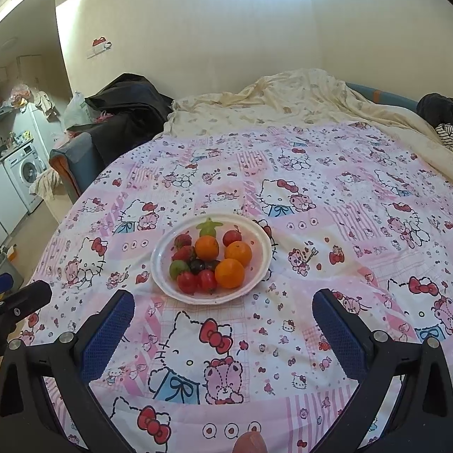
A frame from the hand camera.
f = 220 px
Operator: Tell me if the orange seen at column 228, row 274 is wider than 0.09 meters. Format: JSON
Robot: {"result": false}
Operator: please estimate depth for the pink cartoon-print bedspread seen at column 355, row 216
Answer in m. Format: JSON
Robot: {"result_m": 0.352}
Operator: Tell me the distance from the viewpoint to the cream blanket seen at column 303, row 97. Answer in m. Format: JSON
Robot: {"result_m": 1.155}
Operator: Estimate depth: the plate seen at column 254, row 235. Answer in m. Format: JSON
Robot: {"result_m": 0.383}
